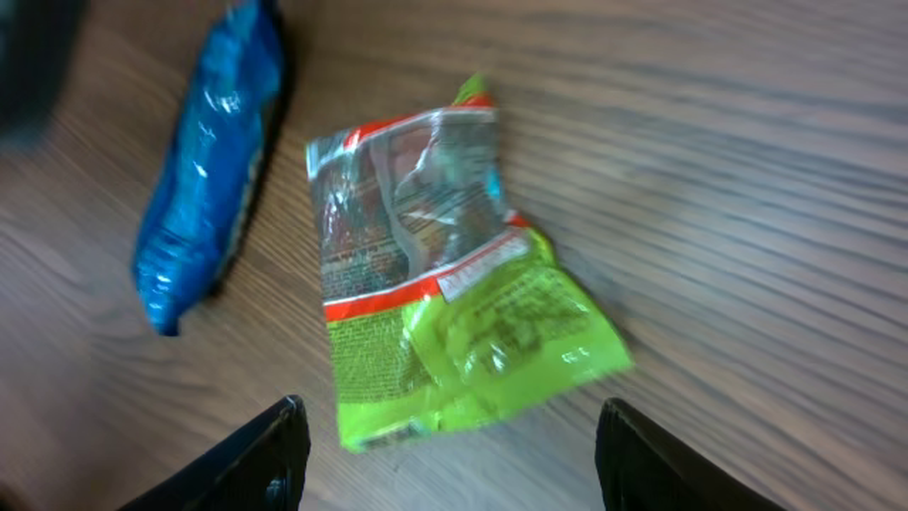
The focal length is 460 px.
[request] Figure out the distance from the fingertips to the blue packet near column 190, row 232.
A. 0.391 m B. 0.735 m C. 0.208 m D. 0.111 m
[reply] C
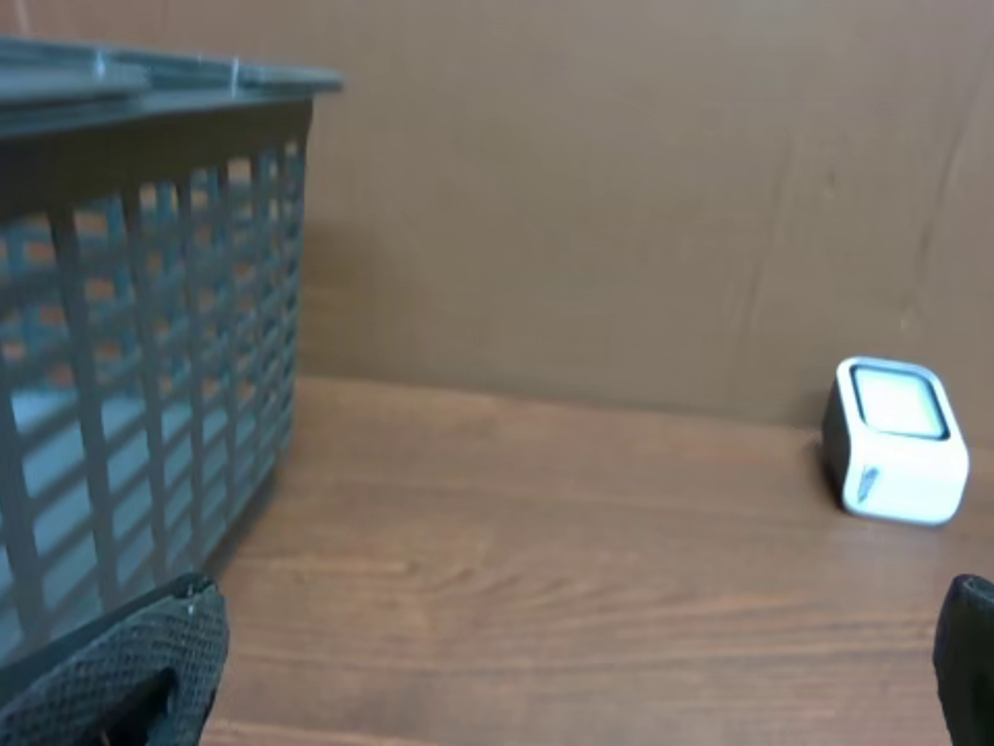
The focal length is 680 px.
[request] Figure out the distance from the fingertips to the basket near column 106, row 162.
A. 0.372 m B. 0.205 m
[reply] B
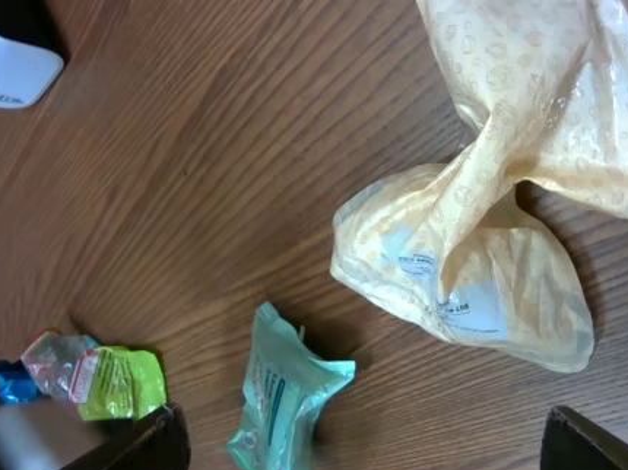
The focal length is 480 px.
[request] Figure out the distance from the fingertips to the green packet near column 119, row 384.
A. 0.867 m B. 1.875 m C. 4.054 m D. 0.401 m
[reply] D
